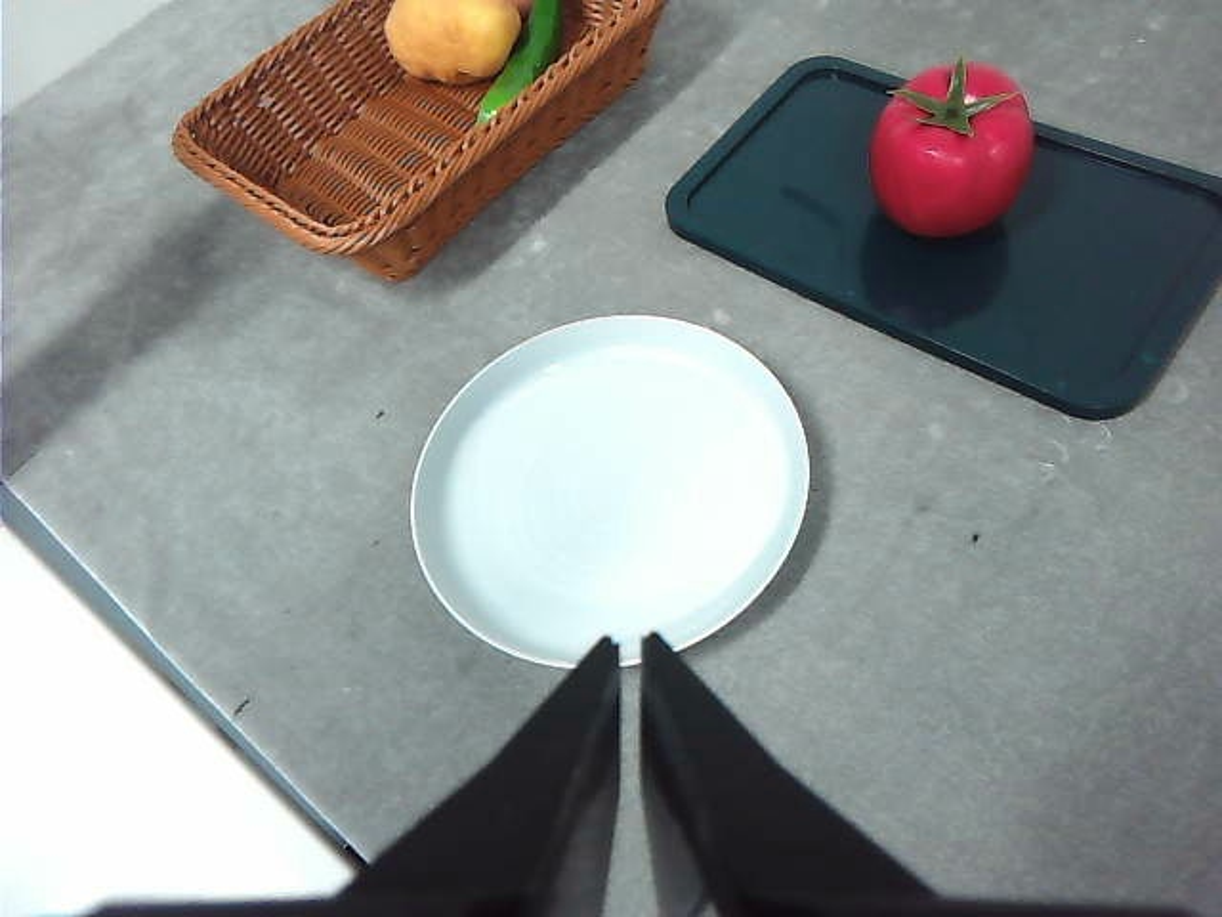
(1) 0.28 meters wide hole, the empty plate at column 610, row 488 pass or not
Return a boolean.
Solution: True
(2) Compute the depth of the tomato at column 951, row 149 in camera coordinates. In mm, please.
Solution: It's roughly 397 millimeters from the lens.
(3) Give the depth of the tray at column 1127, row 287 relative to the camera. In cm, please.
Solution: Roughly 41.1 centimeters from the viewpoint.
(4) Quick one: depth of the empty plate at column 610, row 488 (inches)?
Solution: Somewhere near 16.0 inches.
